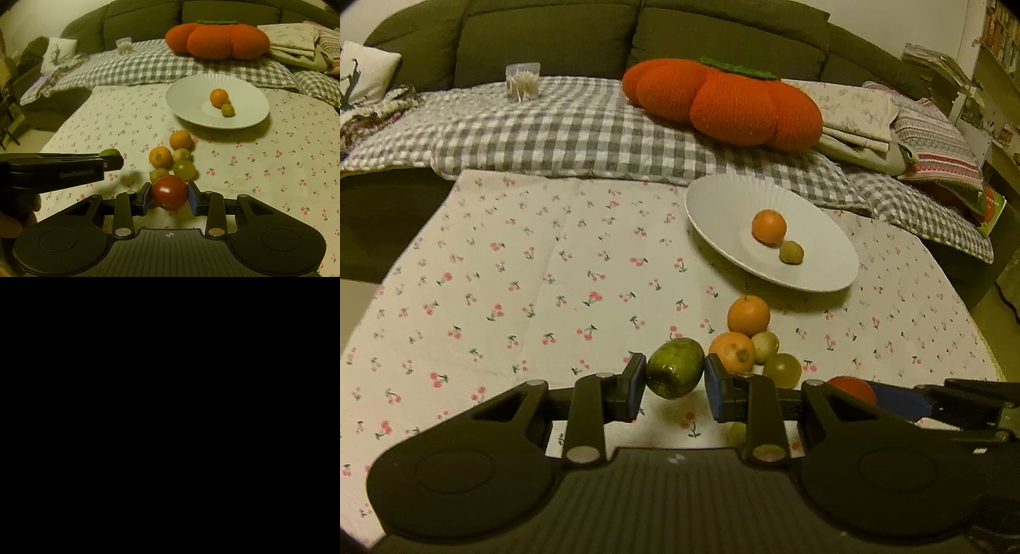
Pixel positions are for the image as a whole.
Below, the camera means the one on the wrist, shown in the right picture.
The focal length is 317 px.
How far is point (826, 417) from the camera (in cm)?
7.2
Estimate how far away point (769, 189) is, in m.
0.408
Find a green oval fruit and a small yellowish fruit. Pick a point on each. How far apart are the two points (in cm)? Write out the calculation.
Green oval fruit: at (675, 368), depth ≈ 14.1 cm
Small yellowish fruit: at (765, 347), depth ≈ 23.9 cm
Difference across the image ≈ 7.1 cm
Depth difference = 23.9 - 14.1 = 9.8 cm
Total distance = √(difference across the image² + depth difference²) = √(7.1² + 9.8²) = 12.1 cm
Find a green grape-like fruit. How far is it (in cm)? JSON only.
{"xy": [783, 370], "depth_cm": 22.5}
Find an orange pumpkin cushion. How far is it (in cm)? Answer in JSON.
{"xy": [721, 103], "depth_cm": 38.6}
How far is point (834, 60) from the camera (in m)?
0.740
